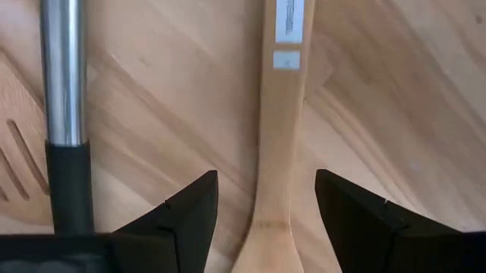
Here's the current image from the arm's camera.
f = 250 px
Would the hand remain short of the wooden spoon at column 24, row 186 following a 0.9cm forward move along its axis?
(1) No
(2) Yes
2
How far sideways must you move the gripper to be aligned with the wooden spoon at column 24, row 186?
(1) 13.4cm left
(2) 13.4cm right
1
